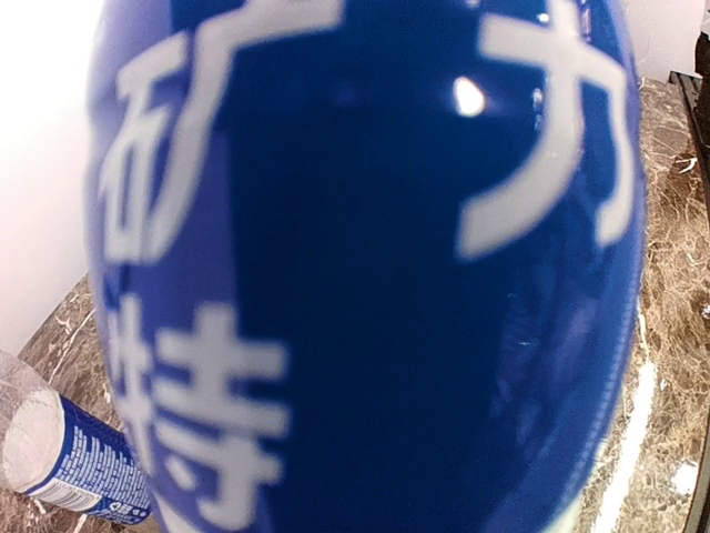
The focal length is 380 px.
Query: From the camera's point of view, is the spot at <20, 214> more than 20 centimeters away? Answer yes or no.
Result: Yes.
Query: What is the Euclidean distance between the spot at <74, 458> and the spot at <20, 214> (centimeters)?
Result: 45.5 centimeters.
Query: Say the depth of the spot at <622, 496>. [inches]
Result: 6.3 inches.
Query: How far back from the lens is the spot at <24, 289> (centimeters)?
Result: 42.2 centimeters.
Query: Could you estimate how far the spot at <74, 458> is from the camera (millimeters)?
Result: 128 millimeters.
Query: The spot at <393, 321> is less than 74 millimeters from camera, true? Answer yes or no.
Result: Yes.
